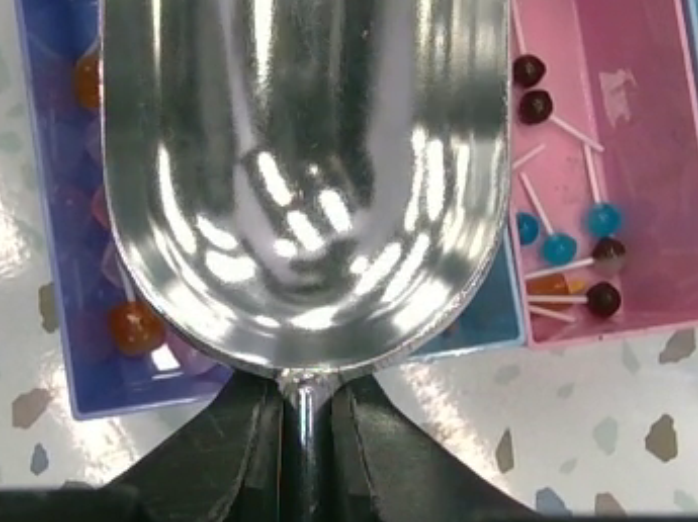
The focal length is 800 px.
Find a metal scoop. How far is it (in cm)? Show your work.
Location: (304, 5)
Endpoints: (106, 182), (508, 182)
Size in pixels = 508 - 106 = 402 px
Physical size ~ 5.8 cm
Depth = focal length * physical size / size in pixels = 800 * 5.8 / 402 = 11.5 cm
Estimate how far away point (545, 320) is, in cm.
32.5
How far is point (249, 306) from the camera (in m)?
0.11
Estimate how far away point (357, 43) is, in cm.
11.3
